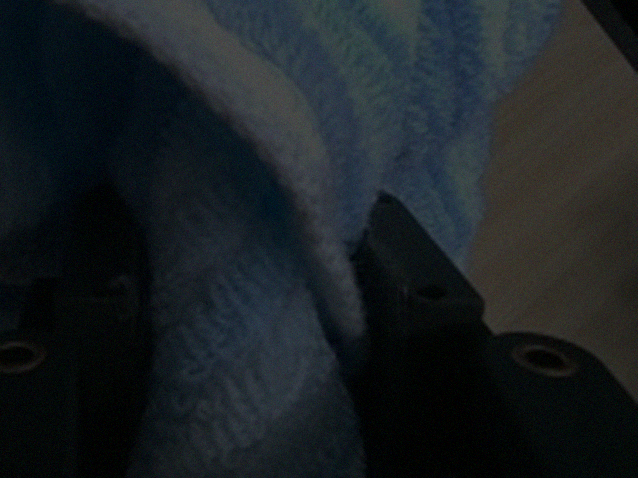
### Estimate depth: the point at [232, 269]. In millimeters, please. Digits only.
80

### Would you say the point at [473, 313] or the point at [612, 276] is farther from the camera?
point at [612, 276]

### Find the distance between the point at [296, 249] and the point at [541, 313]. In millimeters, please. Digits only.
366

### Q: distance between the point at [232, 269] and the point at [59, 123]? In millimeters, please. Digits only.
32

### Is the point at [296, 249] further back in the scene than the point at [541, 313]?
no

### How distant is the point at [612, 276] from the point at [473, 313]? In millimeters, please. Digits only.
411

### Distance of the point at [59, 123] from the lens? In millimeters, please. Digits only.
91

